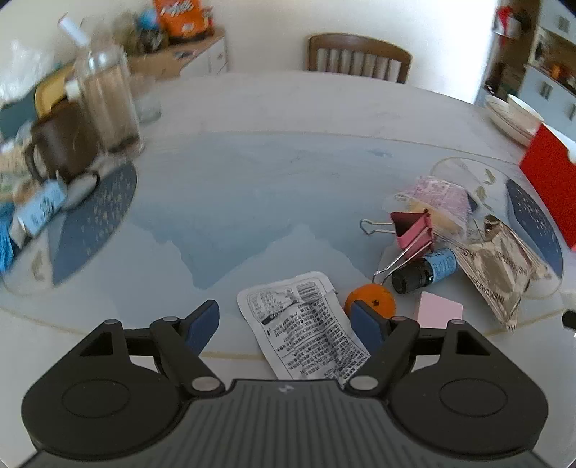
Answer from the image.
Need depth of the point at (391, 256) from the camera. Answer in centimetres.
22.8 cm

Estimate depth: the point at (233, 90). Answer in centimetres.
45.9 cm

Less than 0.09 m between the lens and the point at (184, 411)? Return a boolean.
True

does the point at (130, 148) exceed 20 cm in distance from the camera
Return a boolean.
True

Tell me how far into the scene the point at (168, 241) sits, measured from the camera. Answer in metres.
0.233 m

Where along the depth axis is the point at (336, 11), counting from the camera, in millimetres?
824 mm

